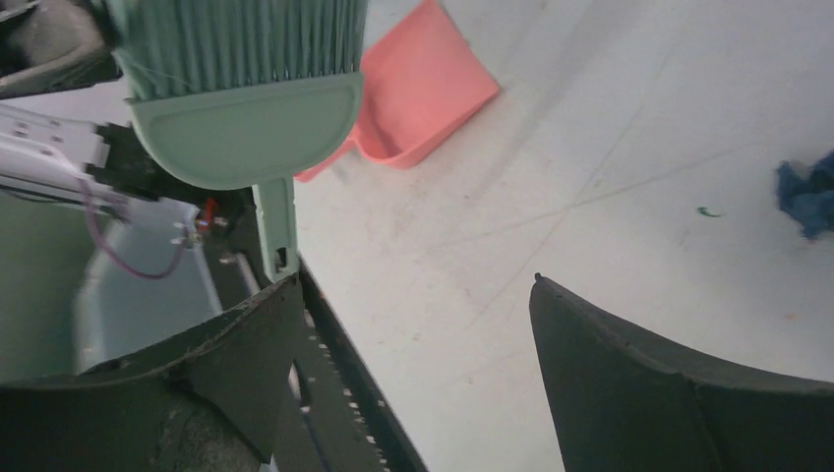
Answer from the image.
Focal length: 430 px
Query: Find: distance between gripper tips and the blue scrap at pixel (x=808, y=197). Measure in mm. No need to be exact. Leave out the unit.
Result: 182
